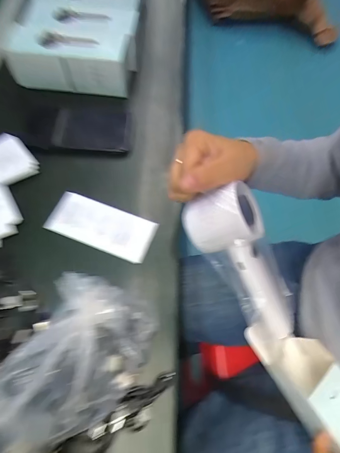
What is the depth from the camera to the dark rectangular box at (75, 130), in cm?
38.9
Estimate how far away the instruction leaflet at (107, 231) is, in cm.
33.7
